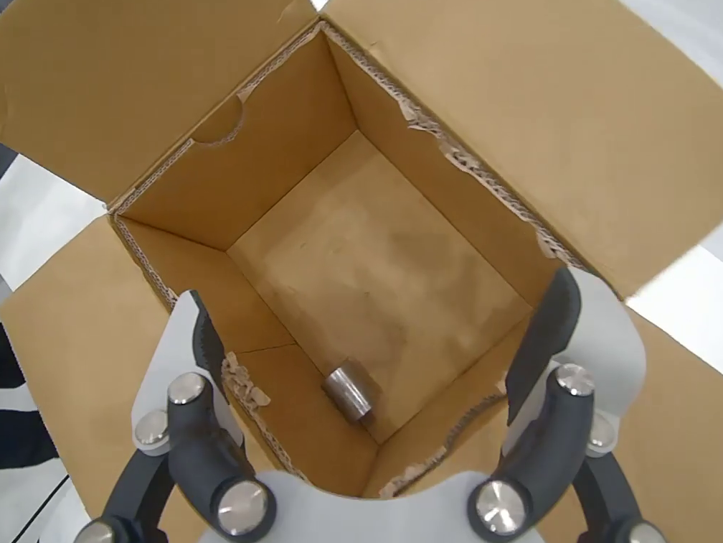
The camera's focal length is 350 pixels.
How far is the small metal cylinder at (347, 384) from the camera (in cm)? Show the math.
True size ≈ 5.0 cm
Edge pixels: (336, 369), (369, 411)
Size in the image = √((369 - 336)² + (411 - 369)²) = 53 px
Distance from the camera = focal length × true size / size in the image = 350 × 5.0 / 53 = 33.0 cm
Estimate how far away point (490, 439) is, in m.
0.204
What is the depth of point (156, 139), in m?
0.263
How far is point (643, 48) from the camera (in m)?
0.198
